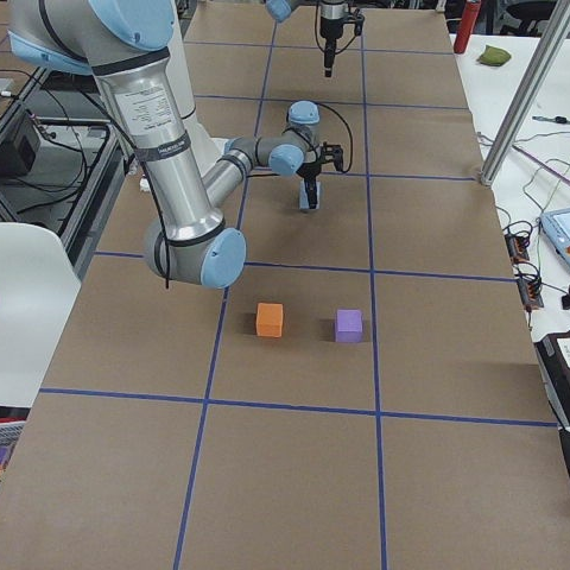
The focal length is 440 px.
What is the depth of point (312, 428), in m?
0.98
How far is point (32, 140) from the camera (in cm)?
253.5
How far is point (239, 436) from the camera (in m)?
0.97
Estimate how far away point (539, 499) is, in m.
0.90
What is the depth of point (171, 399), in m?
1.02
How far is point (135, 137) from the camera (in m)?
0.69
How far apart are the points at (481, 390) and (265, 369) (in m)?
0.51
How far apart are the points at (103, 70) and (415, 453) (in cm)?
92.1
